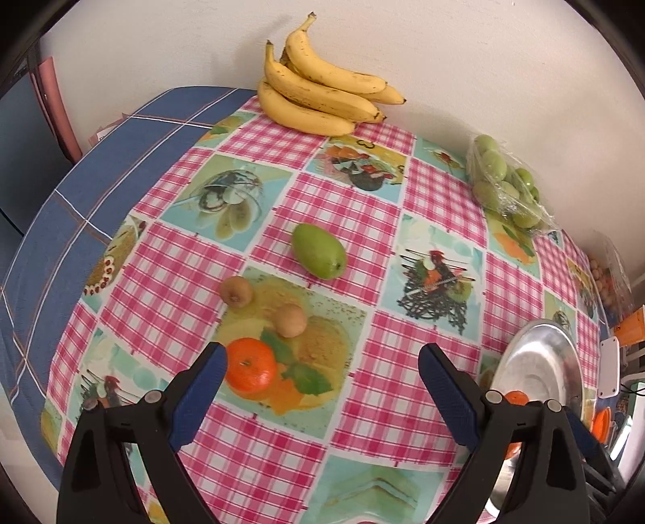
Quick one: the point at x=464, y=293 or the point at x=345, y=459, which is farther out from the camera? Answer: the point at x=464, y=293
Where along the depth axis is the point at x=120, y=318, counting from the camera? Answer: 17.8 centimeters
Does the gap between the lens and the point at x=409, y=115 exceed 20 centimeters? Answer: yes
